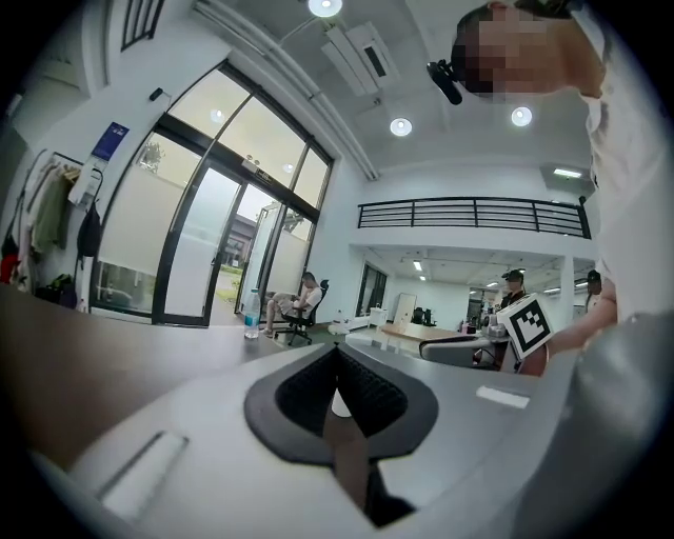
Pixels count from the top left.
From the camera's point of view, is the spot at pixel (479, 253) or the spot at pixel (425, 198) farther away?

The spot at pixel (425, 198) is the more distant one.

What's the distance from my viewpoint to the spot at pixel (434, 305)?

About 624 centimetres from the camera.

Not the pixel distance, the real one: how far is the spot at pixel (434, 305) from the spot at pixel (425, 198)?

It comes to 487 centimetres.

